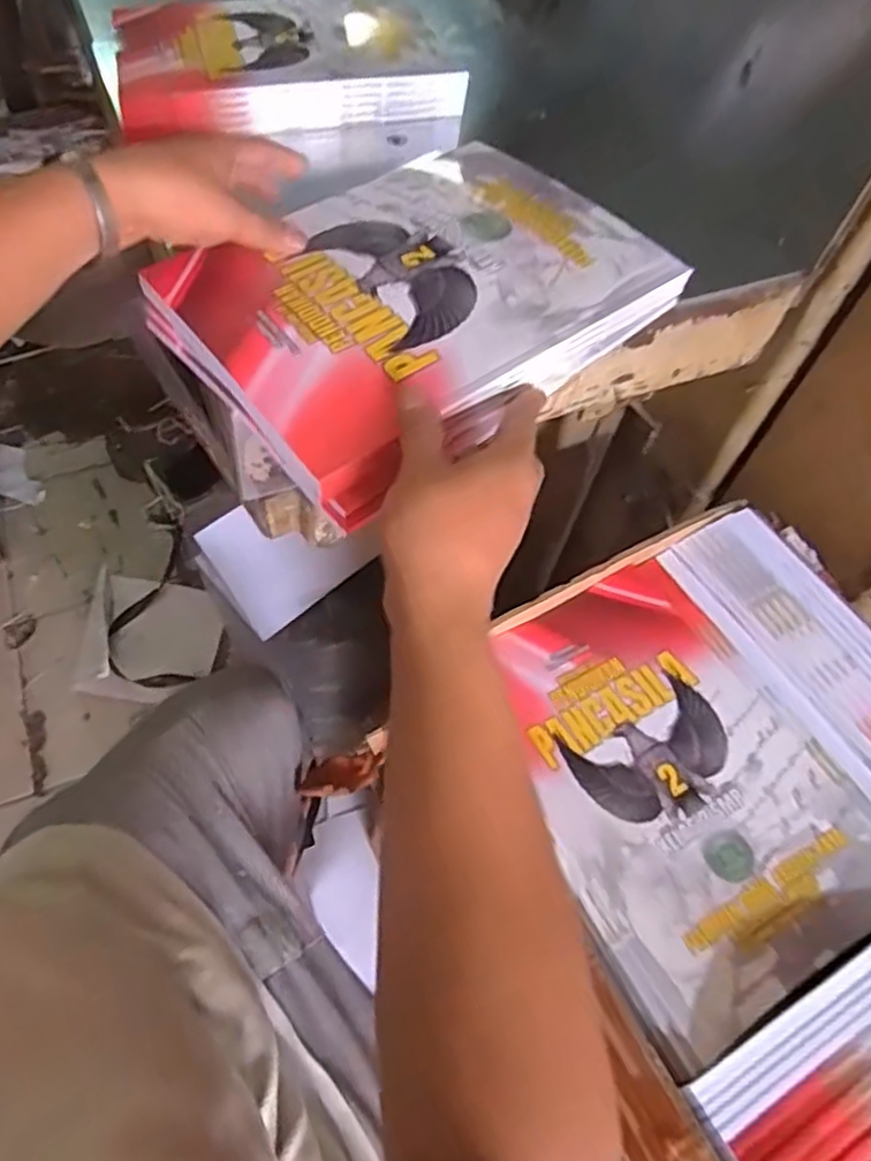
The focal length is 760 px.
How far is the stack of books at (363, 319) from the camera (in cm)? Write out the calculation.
Edge pixels: (281, 471), (634, 228)
True span: about 28.1 cm
Span in pixels = sqrt((634 - 281)^2 + (471 - 228)^2) = 429 px
Depth = focal length * true span / span in pixels = 760 * 28.1 / 429 = 49.8 cm
